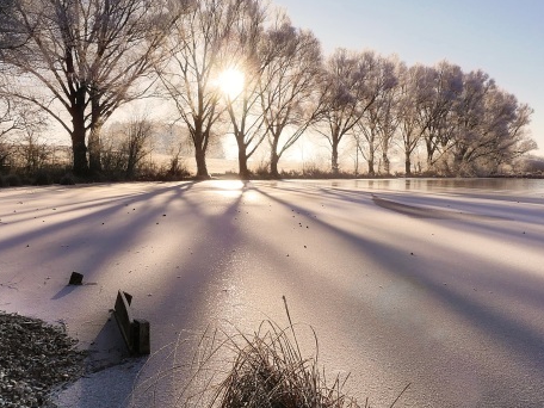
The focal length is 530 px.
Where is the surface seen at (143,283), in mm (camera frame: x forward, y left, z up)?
(5315, 1251, -794)

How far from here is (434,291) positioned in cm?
481

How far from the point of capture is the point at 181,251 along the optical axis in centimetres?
703

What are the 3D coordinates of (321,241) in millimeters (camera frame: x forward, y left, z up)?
(7784, -746, -564)

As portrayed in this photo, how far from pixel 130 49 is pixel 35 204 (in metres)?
14.3

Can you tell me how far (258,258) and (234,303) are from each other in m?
2.01

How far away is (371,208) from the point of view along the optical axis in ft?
43.8

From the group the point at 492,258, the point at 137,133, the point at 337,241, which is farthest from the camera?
the point at 137,133

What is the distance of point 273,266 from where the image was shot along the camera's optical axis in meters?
5.99

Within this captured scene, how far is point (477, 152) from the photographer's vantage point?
2003 inches

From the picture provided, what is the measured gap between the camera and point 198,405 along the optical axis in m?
2.63

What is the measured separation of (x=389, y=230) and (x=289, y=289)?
4.47 meters

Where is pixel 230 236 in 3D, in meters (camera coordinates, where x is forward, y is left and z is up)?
(8.23, 0.61, -0.52)

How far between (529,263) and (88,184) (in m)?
20.5

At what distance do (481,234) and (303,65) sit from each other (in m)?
29.4

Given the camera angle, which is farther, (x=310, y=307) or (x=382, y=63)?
(x=382, y=63)

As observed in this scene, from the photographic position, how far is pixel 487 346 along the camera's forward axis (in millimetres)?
3382

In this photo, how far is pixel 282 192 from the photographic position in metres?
20.0

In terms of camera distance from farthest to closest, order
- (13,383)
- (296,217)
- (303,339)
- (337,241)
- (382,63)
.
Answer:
(382,63)
(296,217)
(337,241)
(303,339)
(13,383)

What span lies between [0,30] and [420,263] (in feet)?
22.2

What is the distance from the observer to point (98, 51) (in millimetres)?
24887

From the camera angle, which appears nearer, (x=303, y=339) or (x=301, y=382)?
(x=301, y=382)

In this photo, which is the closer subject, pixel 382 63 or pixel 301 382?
pixel 301 382
